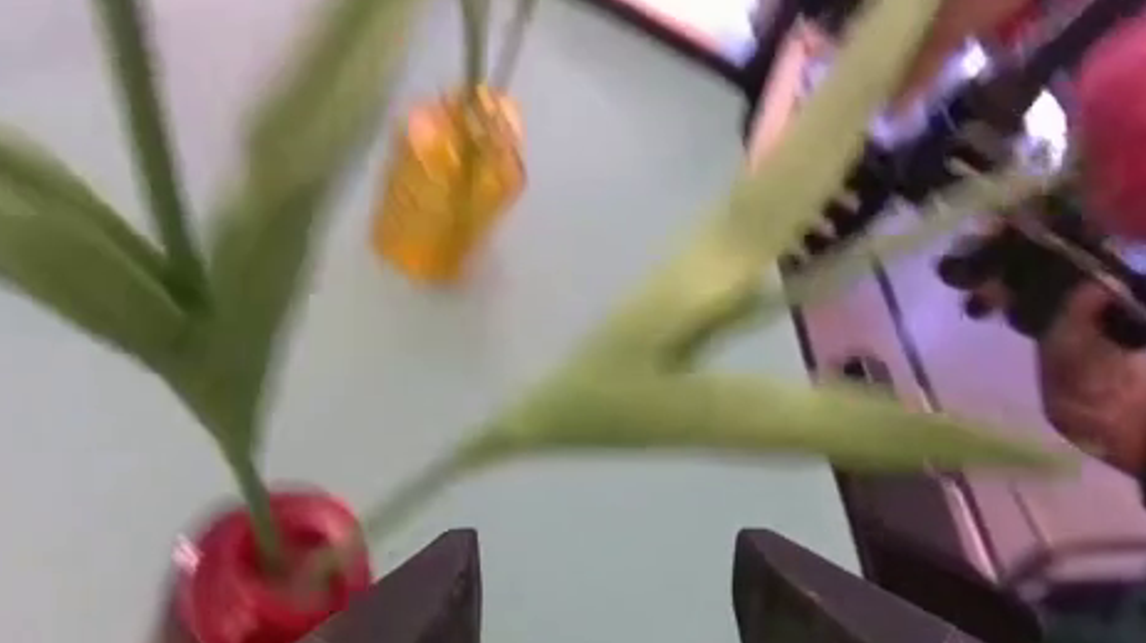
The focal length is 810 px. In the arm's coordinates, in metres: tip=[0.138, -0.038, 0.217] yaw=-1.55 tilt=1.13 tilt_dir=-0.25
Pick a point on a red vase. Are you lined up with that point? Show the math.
Red vase: at (268, 582)
Spot straight below the gripper: below the picture
Gap right in the picture ≈ -0.030 m
Gap up in the picture ≈ 0.042 m
Picture right, in the arm's axes = (cos(yaw), sin(yaw)) = (cos(-1.55), sin(-1.55)) = (0.021, -1.000)
Picture up, in the arm's axes = (-sin(yaw), cos(yaw)) = (1.000, 0.021)
Move = gap right · picture right + gap up · picture up = -0.030 · (0.021, -1.000) + 0.042 · (1.000, 0.021) = (0.041, 0.031) m
Target = tip + move = (0.138, -0.038) + (0.041, 0.031) = (0.179, -0.007) m
Length of the move = √(0.041² + 0.031²) = 0.051 m
Lined up (within 0.02 m)? 0.051 ≥ 0.02, so no
